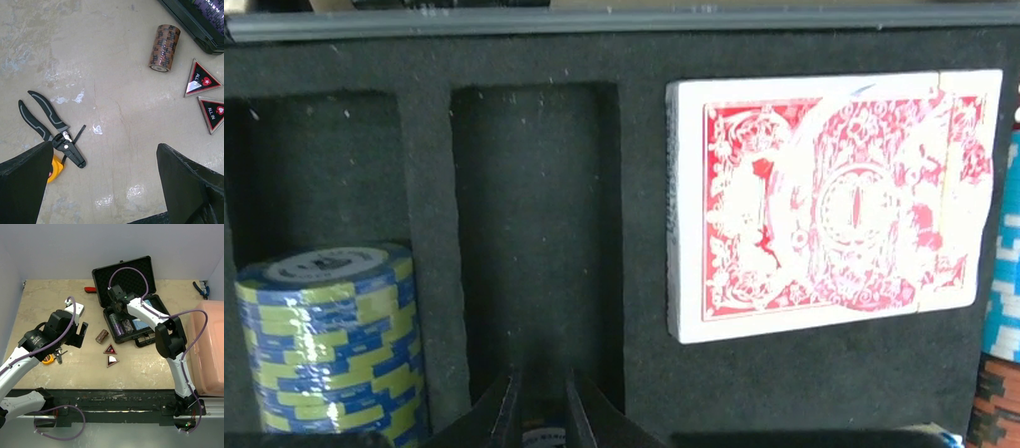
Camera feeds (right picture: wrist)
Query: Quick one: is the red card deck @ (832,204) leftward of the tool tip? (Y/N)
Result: N
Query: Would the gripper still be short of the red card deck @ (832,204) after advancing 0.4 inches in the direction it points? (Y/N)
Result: Y
